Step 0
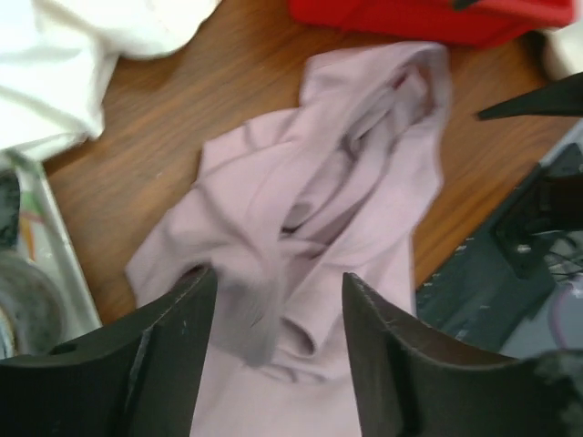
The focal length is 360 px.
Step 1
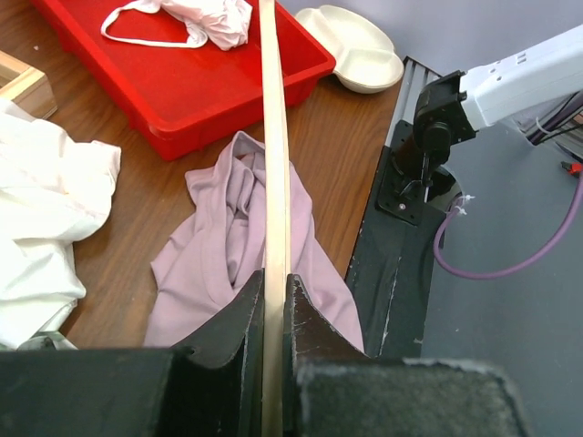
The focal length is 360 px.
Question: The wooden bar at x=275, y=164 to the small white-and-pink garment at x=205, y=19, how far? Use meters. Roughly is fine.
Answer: 0.49

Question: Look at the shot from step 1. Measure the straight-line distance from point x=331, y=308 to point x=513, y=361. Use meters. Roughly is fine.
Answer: 0.27

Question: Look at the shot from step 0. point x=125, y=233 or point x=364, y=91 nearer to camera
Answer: point x=125, y=233

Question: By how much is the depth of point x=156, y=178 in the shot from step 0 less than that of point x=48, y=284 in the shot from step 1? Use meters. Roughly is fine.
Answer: 0.05

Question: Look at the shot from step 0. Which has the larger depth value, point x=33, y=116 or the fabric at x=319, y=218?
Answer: fabric at x=319, y=218

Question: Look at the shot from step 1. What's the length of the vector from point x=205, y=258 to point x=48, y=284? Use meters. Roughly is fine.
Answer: 0.13

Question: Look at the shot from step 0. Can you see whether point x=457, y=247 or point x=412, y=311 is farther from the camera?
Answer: point x=457, y=247

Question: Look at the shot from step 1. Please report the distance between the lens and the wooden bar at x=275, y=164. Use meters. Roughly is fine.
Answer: 0.13

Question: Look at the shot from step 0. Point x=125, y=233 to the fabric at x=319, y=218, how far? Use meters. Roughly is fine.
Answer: 0.13

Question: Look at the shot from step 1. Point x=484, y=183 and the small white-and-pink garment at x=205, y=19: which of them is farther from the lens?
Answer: point x=484, y=183

